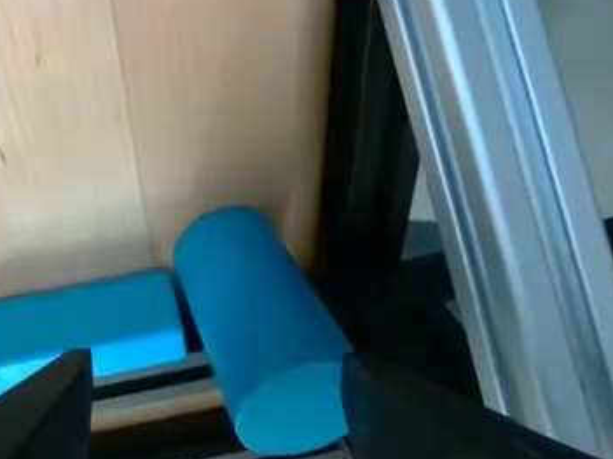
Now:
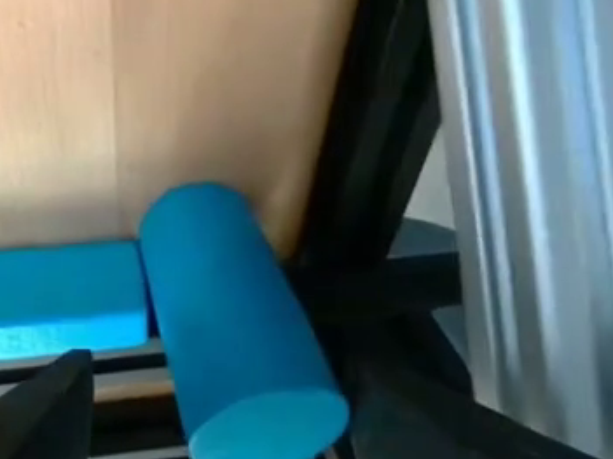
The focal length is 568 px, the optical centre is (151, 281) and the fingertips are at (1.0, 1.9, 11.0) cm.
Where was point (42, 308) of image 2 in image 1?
[93, 333]
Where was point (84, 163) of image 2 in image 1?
[116, 205]
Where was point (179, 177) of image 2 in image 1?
[201, 207]
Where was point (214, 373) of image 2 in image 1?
[247, 364]
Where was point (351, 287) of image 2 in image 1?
[369, 291]
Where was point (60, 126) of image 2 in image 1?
[91, 178]
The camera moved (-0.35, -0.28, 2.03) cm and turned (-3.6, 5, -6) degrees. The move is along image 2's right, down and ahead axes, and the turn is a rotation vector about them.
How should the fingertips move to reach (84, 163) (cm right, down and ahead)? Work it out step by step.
In image 1: (116, 205)
Lens distortion: small
With the camera's turn undone = (116, 205) rotated by (3.6, -5, 6) degrees = (76, 162)
Shift in x = 76 − 84 = -8 px, too small to triangulate
Depth ≈ 12.4 cm
Right of the camera = (x − centre x) × depth / focal length = (84 − 151) × 12.4 / 568 = -1.5 cm
Down from the camera = (y − centre y) × depth / focal length = (163 − 281) × 12.4 / 568 = -2.6 cm
From the fingertips = (right, down, depth) − fingertips = (-1.5, -2.6, 12.4) − (1.0, 1.9, 11.0) = (-2.5, -4.5, 1.4) cm
Between the fingers? no
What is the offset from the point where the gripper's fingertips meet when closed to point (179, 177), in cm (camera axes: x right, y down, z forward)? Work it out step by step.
In image 1: (201, 207)
Lens distortion: small
With the camera's turn undone = (201, 207) rotated by (3.6, -5, 6) degrees = (161, 174)
Shift in x = 161 − 179 = -18 px
Pixels from centre = 161 − 151 = 10 px
Depth = (focal length × move right − pixels from centre × move ahead) / shift = (568 × (-0.35) − 10 × 2.03) / (-18) = (-198.8 − 20.3) / (-18) = -219.1 / (-18) = 12.2 cm
Right of the camera = (x − centre x) × depth / focal length = (179 − 151) × 12.2 / 568 = 0.6 cm
Down from the camera = (y − centre y) × depth / focal length = (177 − 281) × 12.2 / 568 = -2.2 cm
From the fingertips = (right, down, depth) − fingertips = (0.6, -2.2, 12.2) − (1.0, 1.9, 11.0) = (-0.4, -4.1, 1.2) cm
Between the fingers? no
